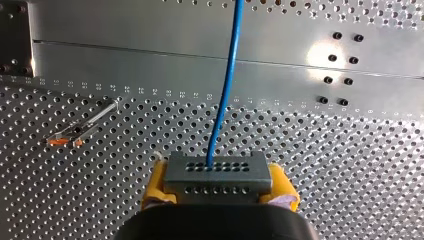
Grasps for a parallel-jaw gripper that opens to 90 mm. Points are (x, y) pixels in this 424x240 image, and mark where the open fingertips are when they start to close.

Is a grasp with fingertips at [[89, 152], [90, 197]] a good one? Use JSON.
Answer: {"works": false, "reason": "misses"}

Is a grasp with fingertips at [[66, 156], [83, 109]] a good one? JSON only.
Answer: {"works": true}

